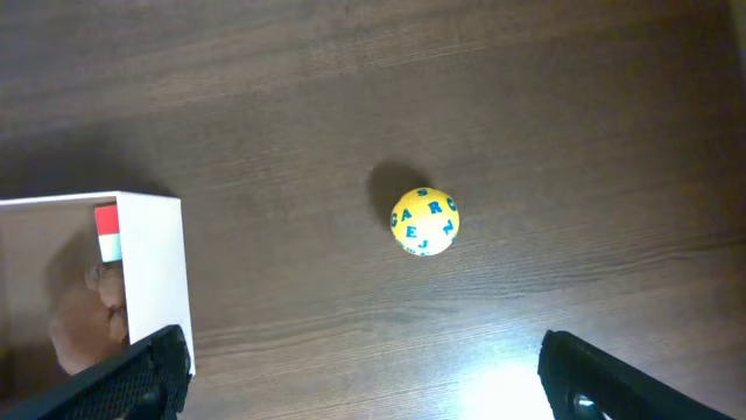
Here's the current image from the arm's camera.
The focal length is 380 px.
Would a rightward swipe starting at the brown toy, as seen by the camera, head toward the ball? Answer in JSON.
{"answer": "yes"}
Seen from in front of a backlit sign showing this photo, does the brown toy appear to the right or left of the ball? Answer in JSON.
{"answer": "left"}
